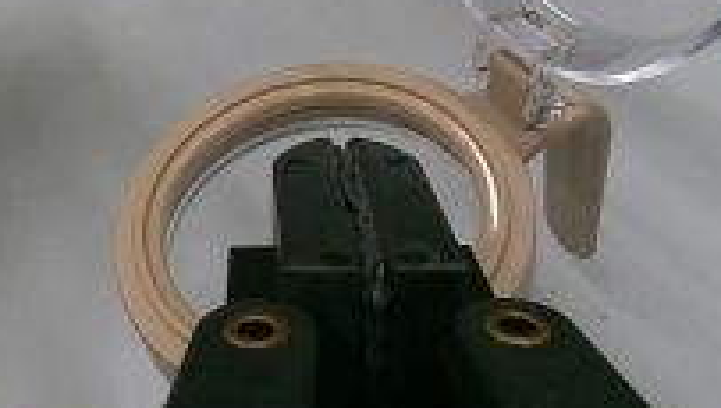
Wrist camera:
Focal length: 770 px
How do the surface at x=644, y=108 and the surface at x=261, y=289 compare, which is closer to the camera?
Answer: surface at x=261, y=289
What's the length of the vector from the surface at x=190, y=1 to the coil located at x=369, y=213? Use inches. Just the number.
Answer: no coil in this image
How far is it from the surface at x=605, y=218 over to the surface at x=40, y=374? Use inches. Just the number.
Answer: 7.1
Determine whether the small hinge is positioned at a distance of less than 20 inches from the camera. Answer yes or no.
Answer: yes
